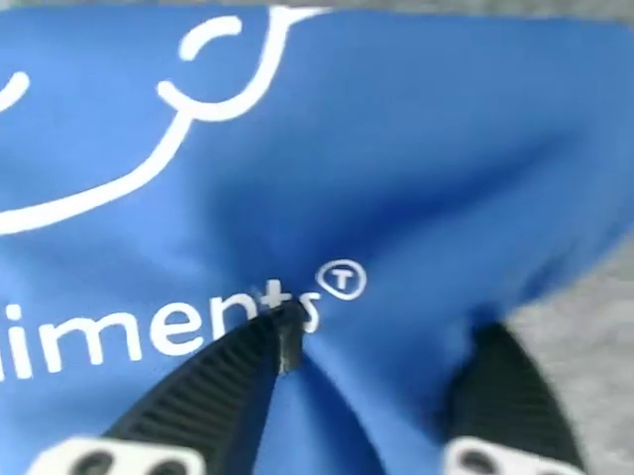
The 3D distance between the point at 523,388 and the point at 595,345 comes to 3.6 cm.
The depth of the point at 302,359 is 12.0 cm.
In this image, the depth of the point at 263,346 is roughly 10.7 cm.
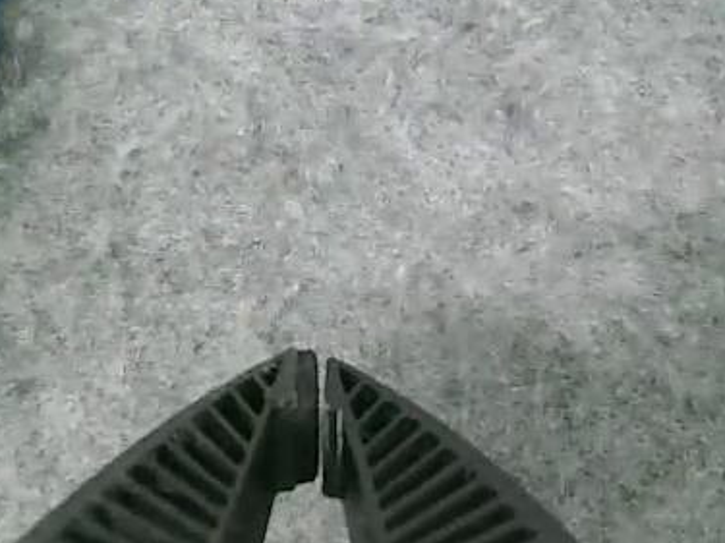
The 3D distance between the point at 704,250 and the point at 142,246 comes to 12.2 cm.
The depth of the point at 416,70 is 20.5 cm.
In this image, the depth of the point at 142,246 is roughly 19.1 cm.
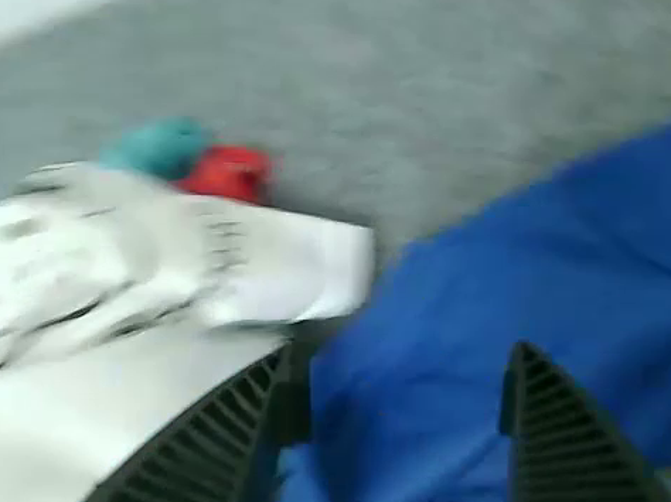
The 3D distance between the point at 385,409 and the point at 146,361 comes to 12.0 cm.
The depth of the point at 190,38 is 42.8 cm.
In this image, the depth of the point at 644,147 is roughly 30.8 cm.
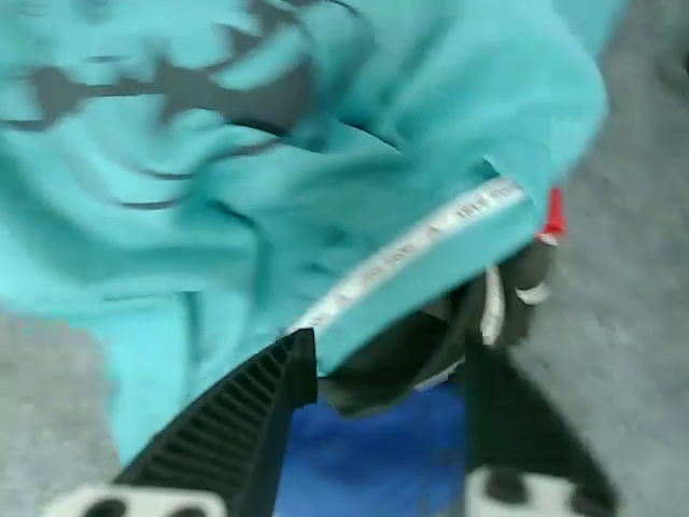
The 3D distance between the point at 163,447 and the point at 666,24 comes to 28.1 cm.
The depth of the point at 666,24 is 23.4 cm.
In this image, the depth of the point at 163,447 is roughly 8.7 cm.
